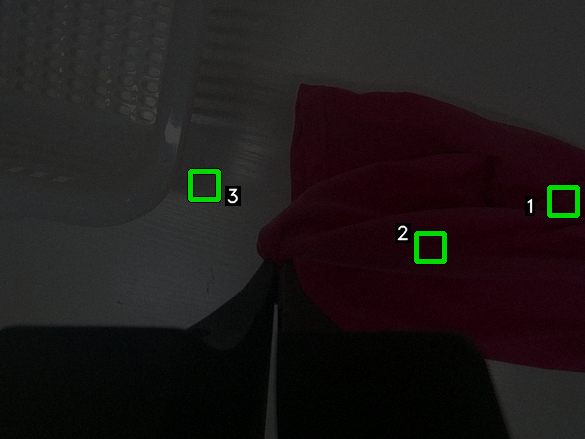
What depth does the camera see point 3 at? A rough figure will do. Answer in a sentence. The distance from the camera to point 3 comes out to 25 cm.
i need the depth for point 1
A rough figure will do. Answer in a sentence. The depth of point 1 is 24 cm.
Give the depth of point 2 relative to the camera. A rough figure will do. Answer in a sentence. The z-distance from the camera to point 2 is 23 cm.
